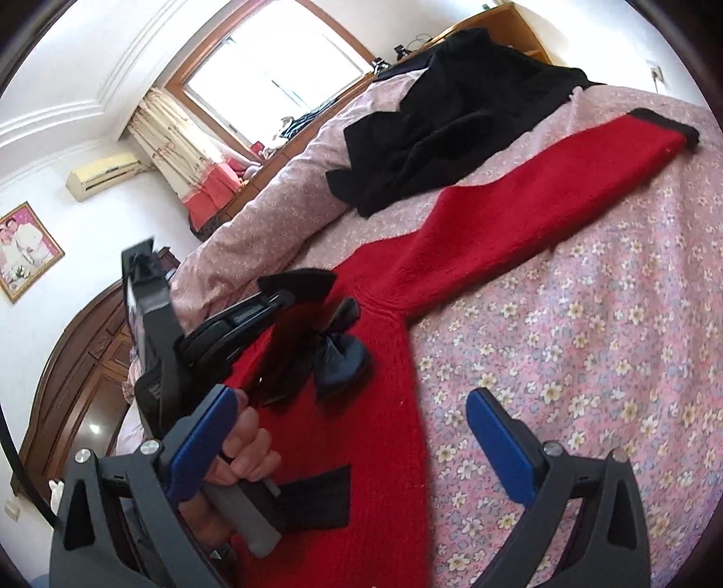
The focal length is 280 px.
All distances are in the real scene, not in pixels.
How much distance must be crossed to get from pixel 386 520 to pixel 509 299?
16.0 cm

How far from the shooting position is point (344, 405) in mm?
208

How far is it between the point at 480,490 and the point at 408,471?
0.042 meters

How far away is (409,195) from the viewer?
393 mm

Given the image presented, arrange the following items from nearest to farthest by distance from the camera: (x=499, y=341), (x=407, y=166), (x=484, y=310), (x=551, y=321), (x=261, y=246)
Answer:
(x=551, y=321), (x=499, y=341), (x=484, y=310), (x=407, y=166), (x=261, y=246)

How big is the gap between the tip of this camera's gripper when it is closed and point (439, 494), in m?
0.082

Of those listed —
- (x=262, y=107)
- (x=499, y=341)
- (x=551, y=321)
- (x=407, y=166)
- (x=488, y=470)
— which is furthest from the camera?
(x=262, y=107)

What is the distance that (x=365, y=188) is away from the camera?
453 millimetres

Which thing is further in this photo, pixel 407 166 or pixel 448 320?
pixel 407 166

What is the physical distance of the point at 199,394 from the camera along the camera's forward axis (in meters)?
0.134

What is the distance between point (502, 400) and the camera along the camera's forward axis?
132 mm

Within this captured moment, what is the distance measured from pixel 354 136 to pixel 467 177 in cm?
27.1

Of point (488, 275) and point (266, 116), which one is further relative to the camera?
point (266, 116)

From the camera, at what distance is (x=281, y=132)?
6.645ft

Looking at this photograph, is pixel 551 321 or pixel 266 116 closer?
pixel 551 321

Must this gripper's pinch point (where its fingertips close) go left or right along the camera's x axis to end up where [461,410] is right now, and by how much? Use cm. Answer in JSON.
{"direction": "right", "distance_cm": 6.5}

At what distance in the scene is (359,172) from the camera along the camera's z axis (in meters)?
0.459

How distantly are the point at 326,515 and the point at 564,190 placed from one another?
305mm

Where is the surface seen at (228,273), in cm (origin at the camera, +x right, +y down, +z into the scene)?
(-26.7, -7.8, 56.8)

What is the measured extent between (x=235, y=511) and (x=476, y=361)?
0.180 m

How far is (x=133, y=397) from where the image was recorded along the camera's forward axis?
964mm

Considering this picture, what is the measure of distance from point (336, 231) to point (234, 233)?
22.8 centimetres

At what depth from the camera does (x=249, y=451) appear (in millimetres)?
156

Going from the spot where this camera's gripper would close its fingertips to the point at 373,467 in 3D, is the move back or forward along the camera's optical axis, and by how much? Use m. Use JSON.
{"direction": "forward", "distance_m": 0.024}

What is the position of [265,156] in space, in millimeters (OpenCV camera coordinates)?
(-729, -1319, 2057)

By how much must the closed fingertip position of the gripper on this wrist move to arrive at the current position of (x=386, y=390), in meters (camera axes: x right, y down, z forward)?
(0.024, 0.020, 0.056)

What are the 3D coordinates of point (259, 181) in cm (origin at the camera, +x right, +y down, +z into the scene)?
(-76.6, -108.1, 209.2)
